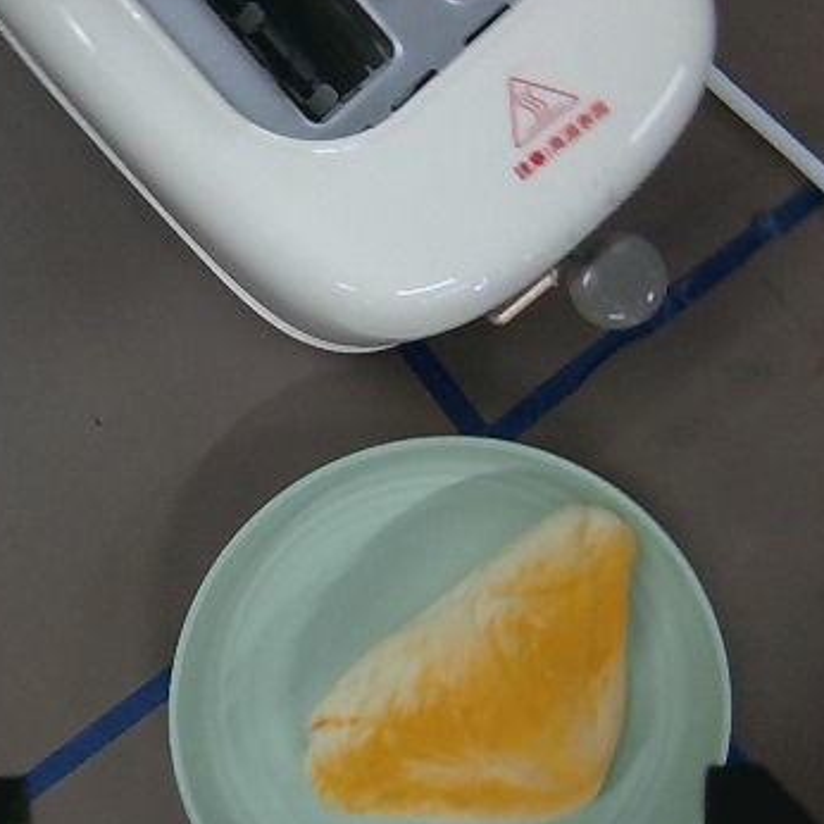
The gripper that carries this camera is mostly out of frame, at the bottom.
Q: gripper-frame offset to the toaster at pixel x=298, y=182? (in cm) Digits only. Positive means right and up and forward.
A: [-0.8, +9.5, +9.7]
